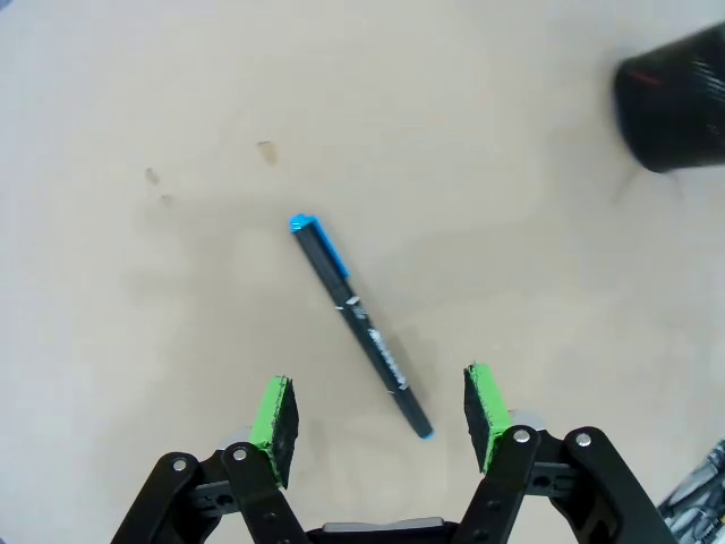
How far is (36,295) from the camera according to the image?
6.85 inches

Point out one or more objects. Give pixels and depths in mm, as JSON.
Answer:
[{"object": "pen holder", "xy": [676, 102], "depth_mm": 157}]

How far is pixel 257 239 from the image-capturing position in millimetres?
188

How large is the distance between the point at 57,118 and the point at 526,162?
254mm

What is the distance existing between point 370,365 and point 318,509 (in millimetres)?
96

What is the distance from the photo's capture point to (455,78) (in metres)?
0.191

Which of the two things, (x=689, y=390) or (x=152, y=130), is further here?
(x=689, y=390)

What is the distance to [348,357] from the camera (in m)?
0.202

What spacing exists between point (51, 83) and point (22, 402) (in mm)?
187

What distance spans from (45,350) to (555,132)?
31.1 centimetres

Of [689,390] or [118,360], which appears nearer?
[118,360]

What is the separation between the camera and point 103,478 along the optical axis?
0.631ft

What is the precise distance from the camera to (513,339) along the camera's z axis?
0.699 feet

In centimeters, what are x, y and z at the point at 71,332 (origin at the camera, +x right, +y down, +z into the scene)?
(-15.5, 3.0, 18.0)

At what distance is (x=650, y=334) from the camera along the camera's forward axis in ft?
0.752

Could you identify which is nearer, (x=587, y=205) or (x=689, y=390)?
(x=587, y=205)

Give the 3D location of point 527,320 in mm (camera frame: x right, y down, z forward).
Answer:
(91, 24, 213)

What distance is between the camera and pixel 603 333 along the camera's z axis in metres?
0.222
